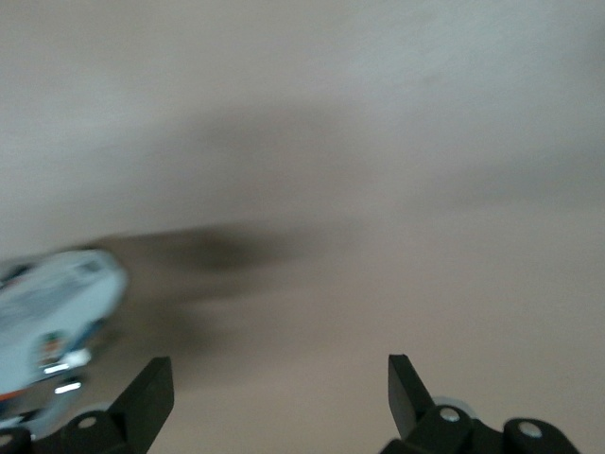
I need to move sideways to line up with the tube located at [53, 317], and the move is 17.7 cm to the left.
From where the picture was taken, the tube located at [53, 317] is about 27.2 cm away.
